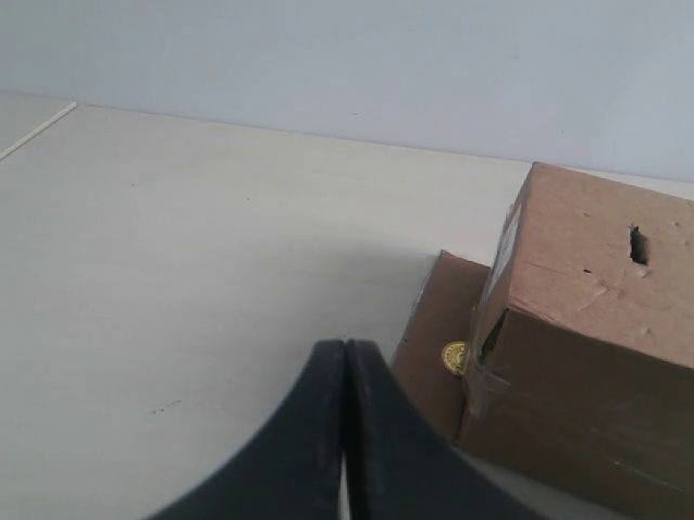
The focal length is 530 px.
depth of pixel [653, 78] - 23.9 inches.
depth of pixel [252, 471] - 2.7 inches.
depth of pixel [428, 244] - 19.9 inches.
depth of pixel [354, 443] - 3.7 inches.
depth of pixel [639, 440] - 10.8 inches.
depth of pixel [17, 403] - 12.7 inches.
